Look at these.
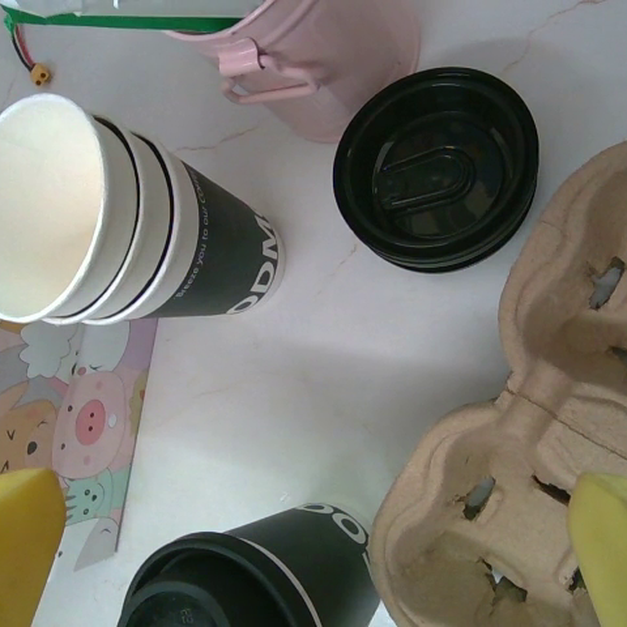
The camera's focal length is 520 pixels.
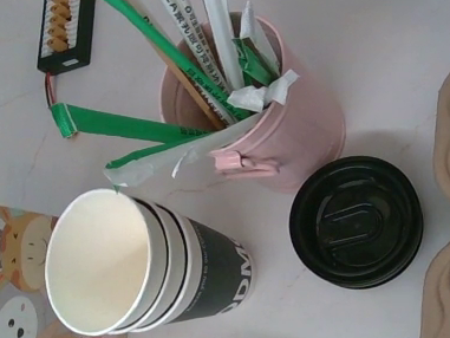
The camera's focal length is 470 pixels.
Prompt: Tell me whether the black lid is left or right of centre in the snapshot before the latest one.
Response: right

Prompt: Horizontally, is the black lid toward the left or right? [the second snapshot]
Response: right

